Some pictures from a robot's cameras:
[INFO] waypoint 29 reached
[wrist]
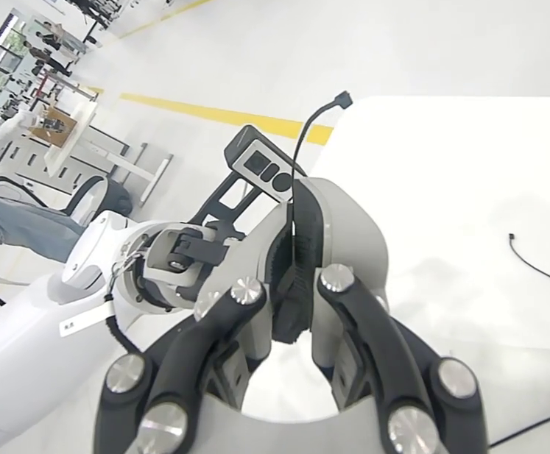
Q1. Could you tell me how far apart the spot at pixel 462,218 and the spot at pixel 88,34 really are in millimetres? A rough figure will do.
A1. 7108

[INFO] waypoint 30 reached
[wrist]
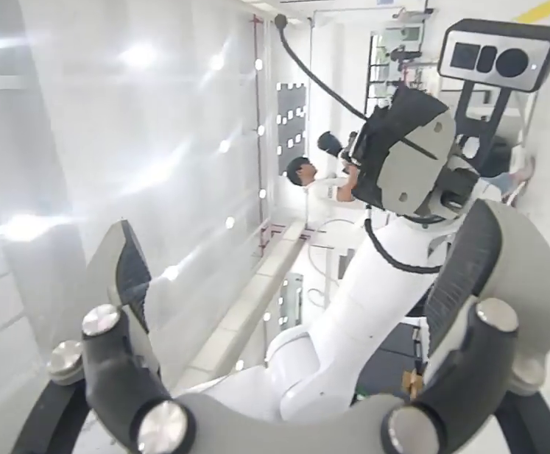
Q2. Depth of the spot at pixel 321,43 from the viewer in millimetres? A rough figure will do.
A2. 6599

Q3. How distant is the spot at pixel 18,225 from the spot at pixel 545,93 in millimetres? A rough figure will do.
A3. 5091

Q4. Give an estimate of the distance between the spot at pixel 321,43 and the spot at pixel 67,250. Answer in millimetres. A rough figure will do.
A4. 5992

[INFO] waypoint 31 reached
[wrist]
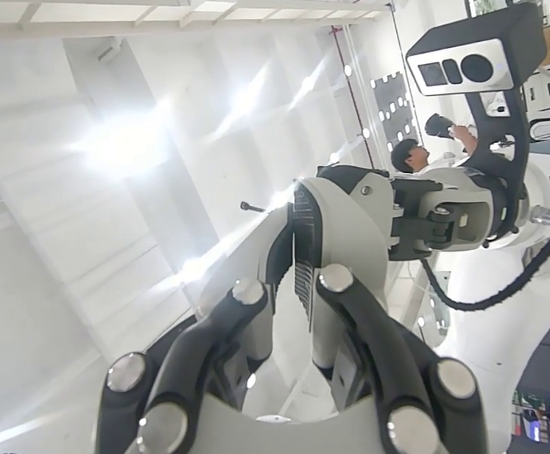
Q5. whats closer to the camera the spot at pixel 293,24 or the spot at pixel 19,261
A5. spot at pixel 19,261

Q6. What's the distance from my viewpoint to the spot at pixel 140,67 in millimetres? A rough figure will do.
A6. 4486

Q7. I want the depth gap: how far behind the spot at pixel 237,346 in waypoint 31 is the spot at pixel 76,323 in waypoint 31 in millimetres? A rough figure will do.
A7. 4328

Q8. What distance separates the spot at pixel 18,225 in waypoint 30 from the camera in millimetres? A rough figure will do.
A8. 3907

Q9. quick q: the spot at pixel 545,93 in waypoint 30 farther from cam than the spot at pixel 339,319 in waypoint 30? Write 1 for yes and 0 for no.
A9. 1

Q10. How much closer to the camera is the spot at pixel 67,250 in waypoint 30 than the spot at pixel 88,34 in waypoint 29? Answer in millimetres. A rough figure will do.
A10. 1265

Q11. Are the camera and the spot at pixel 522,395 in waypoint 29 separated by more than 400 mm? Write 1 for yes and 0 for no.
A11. 0

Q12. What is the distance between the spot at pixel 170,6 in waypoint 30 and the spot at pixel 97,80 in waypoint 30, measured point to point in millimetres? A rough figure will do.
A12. 1865

